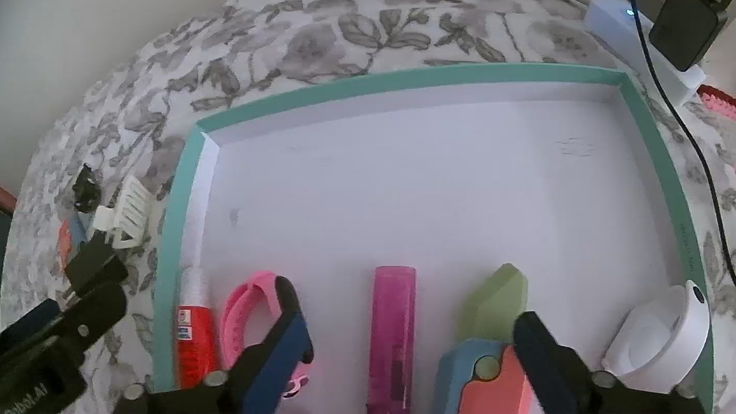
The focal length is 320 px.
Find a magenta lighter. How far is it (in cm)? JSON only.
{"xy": [393, 293], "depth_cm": 14.2}
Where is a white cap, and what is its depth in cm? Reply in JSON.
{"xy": [193, 277], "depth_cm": 15.3}
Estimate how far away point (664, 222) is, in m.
0.138
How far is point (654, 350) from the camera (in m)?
0.120
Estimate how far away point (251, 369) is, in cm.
7.5
